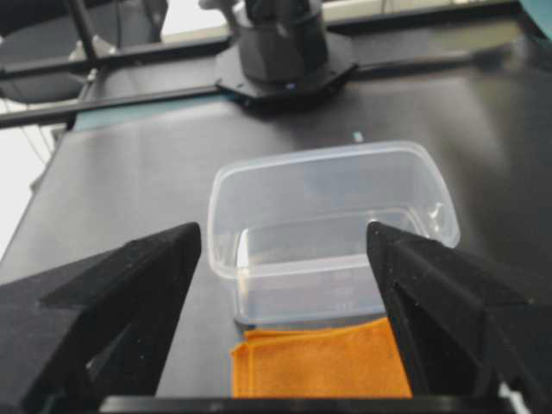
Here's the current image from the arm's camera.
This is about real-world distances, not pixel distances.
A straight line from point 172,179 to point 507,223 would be 315 mm long.
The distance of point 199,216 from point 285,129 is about 154 mm.
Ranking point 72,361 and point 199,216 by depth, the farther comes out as point 199,216.
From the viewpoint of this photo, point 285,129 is 608 mm away.
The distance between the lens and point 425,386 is 114 mm.
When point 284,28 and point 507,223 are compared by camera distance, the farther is point 284,28.
